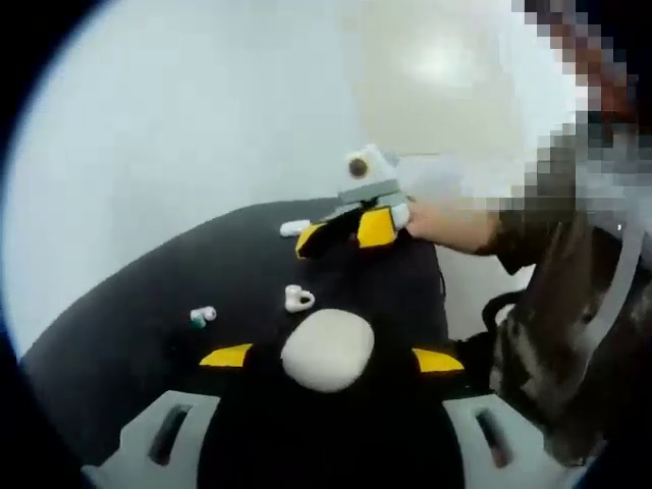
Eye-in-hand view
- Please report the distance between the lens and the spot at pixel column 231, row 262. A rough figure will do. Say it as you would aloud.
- Three hundred twenty millimetres
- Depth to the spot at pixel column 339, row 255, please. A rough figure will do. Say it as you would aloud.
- Three hundred two millimetres
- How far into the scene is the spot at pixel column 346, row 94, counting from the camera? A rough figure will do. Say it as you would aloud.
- Six hundred twenty-two millimetres
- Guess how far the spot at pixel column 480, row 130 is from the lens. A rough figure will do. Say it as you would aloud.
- Five hundred twenty-four millimetres
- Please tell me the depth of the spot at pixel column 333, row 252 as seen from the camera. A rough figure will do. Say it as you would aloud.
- Three hundred sixteen millimetres
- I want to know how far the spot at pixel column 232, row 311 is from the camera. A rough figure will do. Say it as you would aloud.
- Two hundred one millimetres
